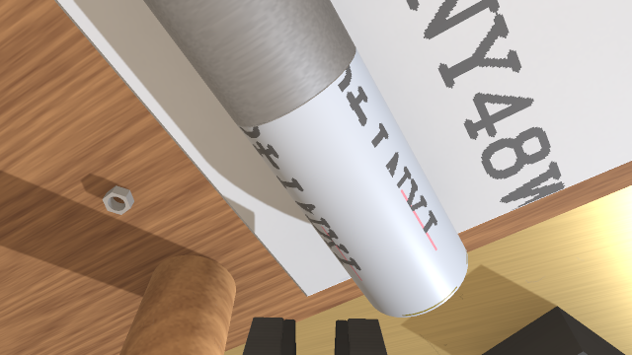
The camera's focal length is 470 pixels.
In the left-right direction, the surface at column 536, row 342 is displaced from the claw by 10.4 centimetres right.
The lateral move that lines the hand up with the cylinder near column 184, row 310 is 5.1 centimetres left.
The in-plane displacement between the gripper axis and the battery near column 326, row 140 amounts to 0.1 centimetres right and 4.7 centimetres up.
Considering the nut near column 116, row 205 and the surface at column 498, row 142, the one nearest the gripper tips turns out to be the surface at column 498, row 142.
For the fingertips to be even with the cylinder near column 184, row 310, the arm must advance 7.1 centimetres.
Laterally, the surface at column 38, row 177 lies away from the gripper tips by 11.0 centimetres left.
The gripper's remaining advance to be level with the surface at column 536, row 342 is 9.5 centimetres.
